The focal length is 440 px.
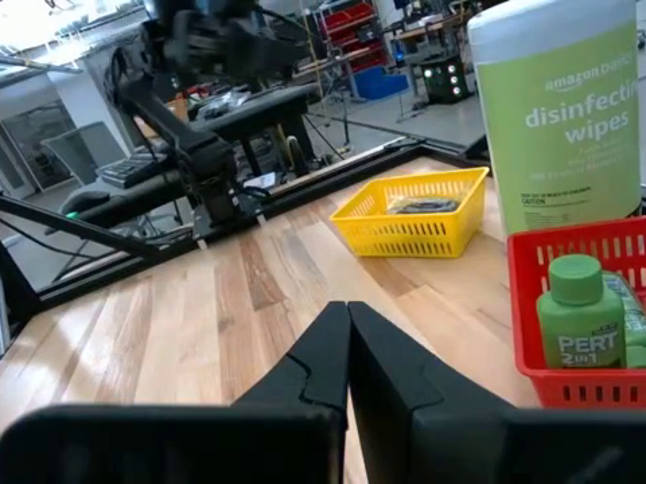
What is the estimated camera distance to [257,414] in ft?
0.114

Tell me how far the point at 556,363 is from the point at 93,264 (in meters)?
0.787

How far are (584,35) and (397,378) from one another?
0.315 metres

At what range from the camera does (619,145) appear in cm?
32.5

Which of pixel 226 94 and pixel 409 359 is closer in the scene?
pixel 409 359

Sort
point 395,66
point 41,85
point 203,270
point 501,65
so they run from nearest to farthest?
point 501,65
point 203,270
point 41,85
point 395,66

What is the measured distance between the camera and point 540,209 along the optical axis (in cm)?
35.5

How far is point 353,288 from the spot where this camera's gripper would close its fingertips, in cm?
35.6

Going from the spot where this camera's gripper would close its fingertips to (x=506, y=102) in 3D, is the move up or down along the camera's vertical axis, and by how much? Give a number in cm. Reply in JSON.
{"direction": "up", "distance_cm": 12.3}

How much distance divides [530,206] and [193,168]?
51.4cm

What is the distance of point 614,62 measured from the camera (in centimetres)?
29.8

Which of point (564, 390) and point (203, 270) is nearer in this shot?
point (564, 390)

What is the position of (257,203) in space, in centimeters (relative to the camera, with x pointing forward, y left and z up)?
(77.6, 11.7, 6.8)

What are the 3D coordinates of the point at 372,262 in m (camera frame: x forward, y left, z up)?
(0.499, -0.055, -0.024)

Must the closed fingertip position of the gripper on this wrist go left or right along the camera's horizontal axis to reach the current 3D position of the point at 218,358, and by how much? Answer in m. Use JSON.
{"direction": "left", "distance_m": 0.110}

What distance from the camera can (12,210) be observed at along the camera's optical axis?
65.3 cm

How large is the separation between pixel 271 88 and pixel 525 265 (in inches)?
49.24

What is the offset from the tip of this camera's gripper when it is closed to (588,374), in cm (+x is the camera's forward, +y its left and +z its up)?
(10.1, -12.0, -4.4)

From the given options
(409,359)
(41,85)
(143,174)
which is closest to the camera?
(409,359)

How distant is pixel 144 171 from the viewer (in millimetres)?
1176

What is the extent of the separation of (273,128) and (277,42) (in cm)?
80.1

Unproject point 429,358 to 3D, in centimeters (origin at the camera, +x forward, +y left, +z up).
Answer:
(7.4, -1.8, -2.0)

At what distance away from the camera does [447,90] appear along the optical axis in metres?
5.485

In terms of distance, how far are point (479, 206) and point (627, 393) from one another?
0.289 m

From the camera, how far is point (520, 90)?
0.318 meters

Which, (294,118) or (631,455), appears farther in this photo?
(294,118)

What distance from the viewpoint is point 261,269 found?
584 mm
